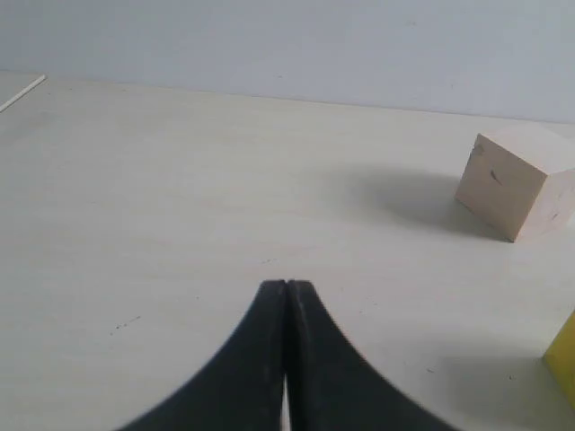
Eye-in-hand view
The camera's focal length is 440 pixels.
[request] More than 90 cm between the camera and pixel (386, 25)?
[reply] no
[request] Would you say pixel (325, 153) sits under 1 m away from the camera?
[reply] yes
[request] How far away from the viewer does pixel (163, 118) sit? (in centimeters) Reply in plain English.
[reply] The z-distance from the camera to pixel (163, 118) is 58.1 cm.
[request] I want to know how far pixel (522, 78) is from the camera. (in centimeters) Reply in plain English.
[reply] Along the camera's viewing axis, pixel (522, 78) is 63.8 cm out.
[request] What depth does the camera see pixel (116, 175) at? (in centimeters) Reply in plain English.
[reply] The distance between the lens and pixel (116, 175) is 46.6 cm.
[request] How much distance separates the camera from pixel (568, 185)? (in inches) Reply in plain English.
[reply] Relative to the camera, pixel (568, 185) sits at a depth of 16.1 in.
